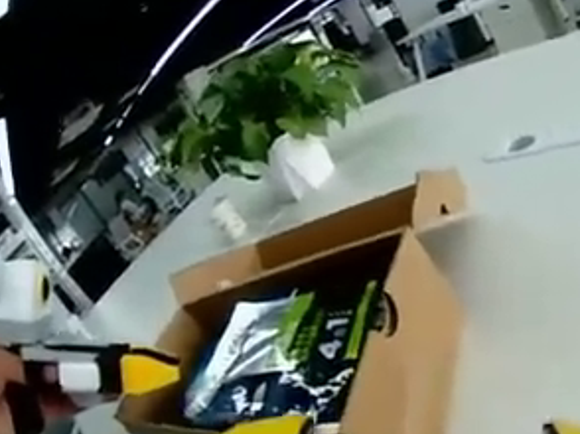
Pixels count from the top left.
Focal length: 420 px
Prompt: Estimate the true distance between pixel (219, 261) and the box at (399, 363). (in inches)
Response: 13.7

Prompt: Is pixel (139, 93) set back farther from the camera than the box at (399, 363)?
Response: Yes.

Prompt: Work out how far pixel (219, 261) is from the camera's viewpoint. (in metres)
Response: 0.524

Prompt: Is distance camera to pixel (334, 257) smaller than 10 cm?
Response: No.

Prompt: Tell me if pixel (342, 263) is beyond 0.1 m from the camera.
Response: Yes.

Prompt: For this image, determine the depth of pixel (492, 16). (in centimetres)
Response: 261.6

